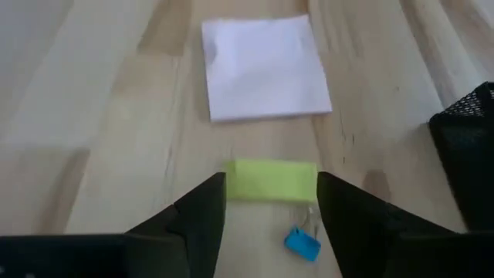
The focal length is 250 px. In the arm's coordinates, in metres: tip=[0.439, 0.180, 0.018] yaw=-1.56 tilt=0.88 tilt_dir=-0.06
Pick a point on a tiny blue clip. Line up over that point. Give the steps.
Tiny blue clip: pixel (302, 242)
Where the gripper would land: (269, 195)
Error right in the image ≈ 0.015 m
Error up in the image ≈ -0.022 m
Image right, in the arm's axes = (cos(yaw), sin(yaw)) = (cos(-1.56), sin(-1.56)) = (0.011, -1.000)
Image up, in the arm's axes = (-sin(yaw), cos(yaw)) = (1.000, 0.011)
Move = error right × image right + error up × image up = 0.015 × (0.011, -1.000) + (-0.022) × (1.000, 0.011) = (-0.022, -0.015) m
Target = tip + move = (0.439, 0.180) + (-0.022, -0.015) = (0.417, 0.165) m
Distance to move = √((-0.022)² + (-0.015)²) = 0.027 m
Lined up already (within 0.02 m)? 0.027 ≥ 0.02, so no
